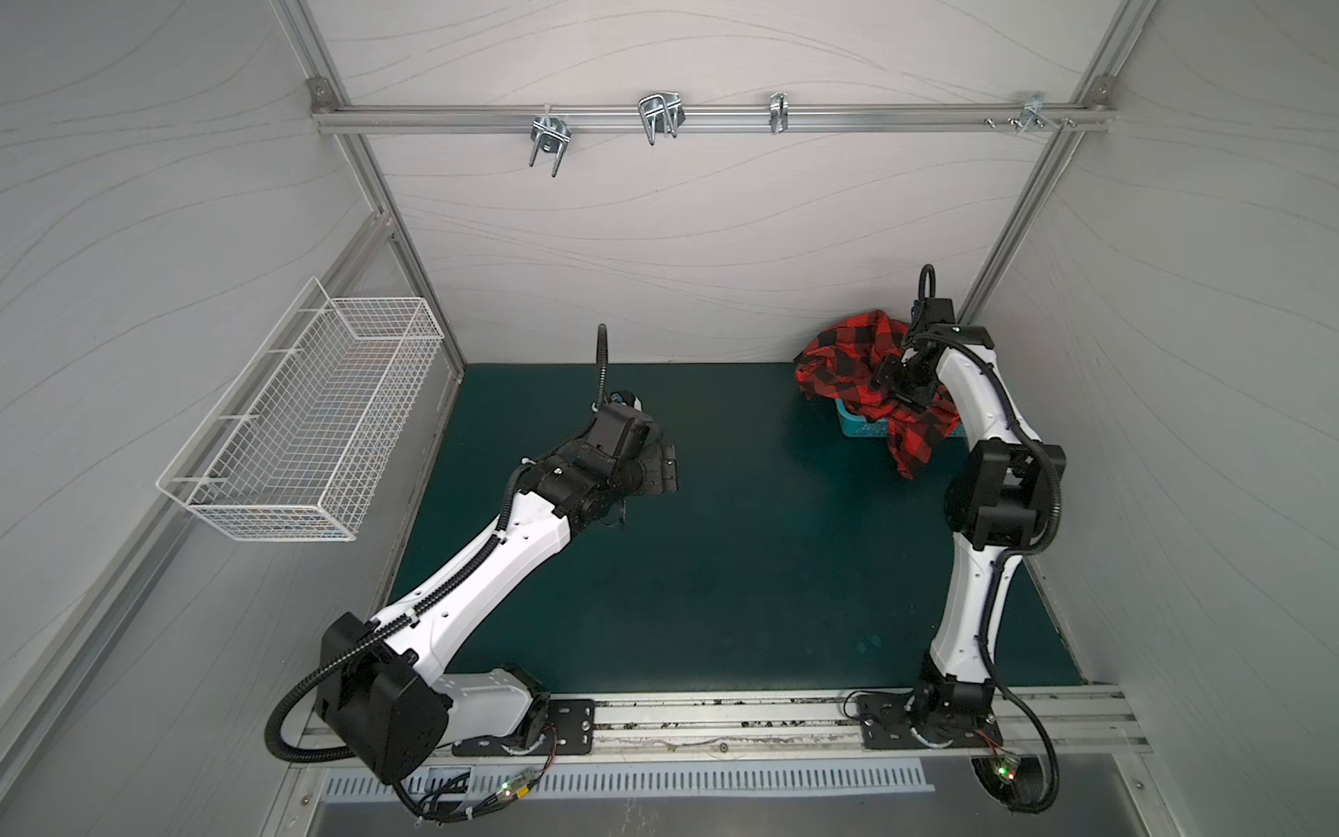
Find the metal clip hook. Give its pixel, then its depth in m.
(779, 119), 0.804 m
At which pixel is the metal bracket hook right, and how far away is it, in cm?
(1035, 111), 78.6 cm
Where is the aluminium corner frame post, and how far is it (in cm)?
(323, 91), 78.5 cm
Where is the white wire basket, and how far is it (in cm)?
(279, 448), 67.4 cm
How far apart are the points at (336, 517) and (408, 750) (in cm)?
27.5
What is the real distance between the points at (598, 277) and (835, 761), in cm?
95.2
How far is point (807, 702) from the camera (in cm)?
78.6
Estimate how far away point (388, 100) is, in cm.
82.6
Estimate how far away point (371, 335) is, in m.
0.83
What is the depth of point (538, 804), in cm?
69.6
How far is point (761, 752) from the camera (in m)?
0.73
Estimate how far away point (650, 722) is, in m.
0.76
